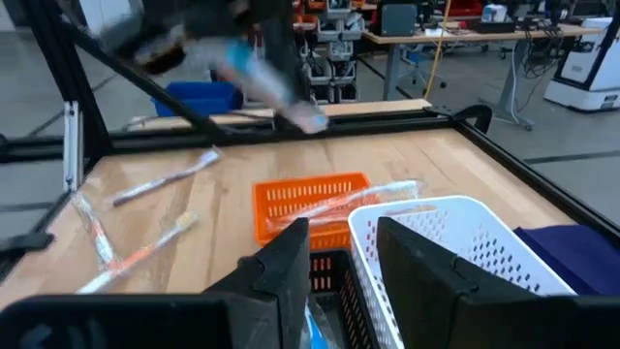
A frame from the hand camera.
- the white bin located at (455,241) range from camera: 35.5 cm
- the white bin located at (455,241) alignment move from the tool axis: 15.3 cm to the right, 14.0 cm down
